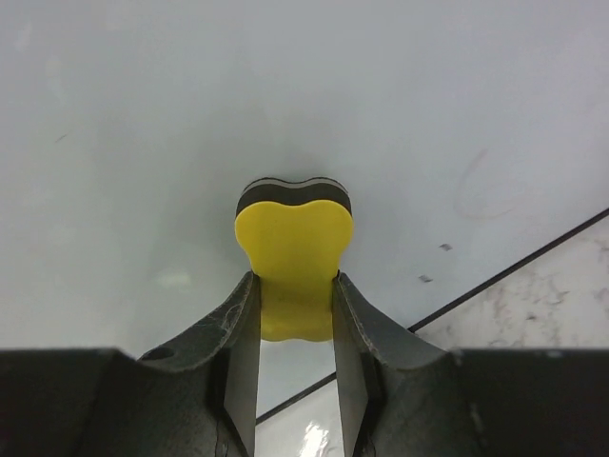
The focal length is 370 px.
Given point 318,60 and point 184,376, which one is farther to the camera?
point 318,60

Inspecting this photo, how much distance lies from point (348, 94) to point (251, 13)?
4.6 centimetres

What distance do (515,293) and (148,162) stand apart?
0.743 feet

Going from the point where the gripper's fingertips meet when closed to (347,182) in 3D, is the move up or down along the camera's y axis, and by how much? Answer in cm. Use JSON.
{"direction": "up", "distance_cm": 4.1}

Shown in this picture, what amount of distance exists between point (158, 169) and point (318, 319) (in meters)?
0.088

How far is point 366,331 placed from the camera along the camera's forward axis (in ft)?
0.289

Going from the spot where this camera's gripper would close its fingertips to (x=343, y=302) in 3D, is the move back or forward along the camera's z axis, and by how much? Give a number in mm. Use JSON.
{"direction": "back", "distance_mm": 36}

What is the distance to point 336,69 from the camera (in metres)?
0.138

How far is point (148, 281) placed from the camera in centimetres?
17.2

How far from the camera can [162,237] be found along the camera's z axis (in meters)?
0.163

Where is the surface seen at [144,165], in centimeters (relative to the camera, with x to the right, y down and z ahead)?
(-6.3, -2.6, 14.7)

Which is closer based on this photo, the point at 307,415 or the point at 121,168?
the point at 121,168

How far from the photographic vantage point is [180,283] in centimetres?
17.4

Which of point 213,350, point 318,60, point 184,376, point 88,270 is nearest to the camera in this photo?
point 184,376

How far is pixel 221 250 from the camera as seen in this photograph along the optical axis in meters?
0.166

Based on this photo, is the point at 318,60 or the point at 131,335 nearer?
the point at 318,60

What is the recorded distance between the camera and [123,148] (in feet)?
0.467

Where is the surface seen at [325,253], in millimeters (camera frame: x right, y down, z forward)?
(8, 9, 133)

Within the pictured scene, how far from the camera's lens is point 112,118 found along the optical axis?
0.135 metres

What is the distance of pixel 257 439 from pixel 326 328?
0.139 metres

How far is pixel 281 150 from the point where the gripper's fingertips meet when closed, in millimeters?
53

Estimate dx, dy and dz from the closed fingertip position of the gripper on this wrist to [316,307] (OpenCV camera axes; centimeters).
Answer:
(0.7, 1.0, -0.1)

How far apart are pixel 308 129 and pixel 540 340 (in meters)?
0.190

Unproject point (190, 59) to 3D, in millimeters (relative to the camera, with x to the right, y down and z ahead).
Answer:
(-38, -58, 125)

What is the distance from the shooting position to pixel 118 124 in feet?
0.449

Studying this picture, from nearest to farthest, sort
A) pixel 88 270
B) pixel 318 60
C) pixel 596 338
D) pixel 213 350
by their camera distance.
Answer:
pixel 213 350, pixel 318 60, pixel 88 270, pixel 596 338
